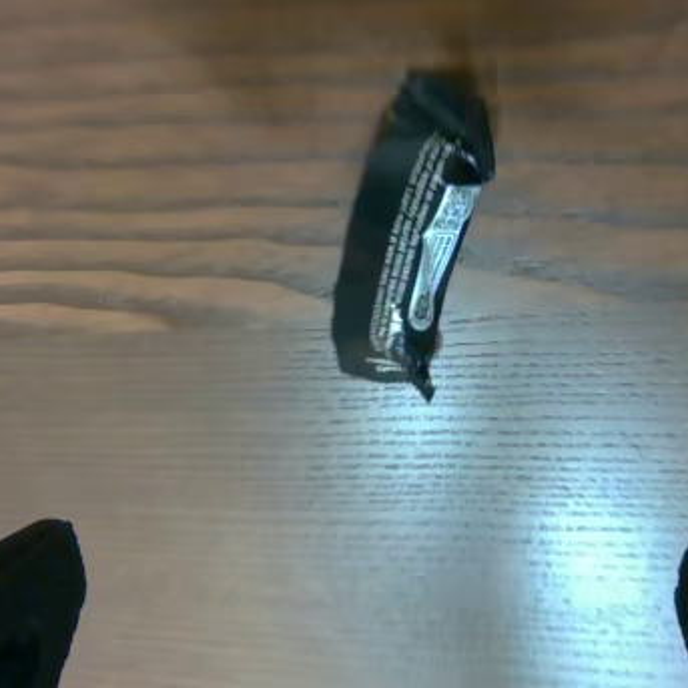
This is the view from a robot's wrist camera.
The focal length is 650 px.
the Oreo packet at column 430, row 167 width - 28 millimetres
object length the Oreo packet at column 430, row 167 - 84 millimetres
the Oreo packet at column 430, row 167 distance from viewpoint - 153 millimetres
